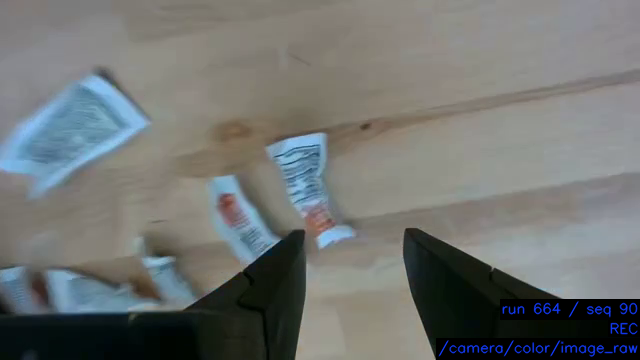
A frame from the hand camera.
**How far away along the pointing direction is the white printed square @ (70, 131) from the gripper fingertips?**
Around 35 millimetres

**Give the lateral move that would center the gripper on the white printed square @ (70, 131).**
Left 115 millimetres

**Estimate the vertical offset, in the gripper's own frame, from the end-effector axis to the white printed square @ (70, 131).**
Up 30 millimetres

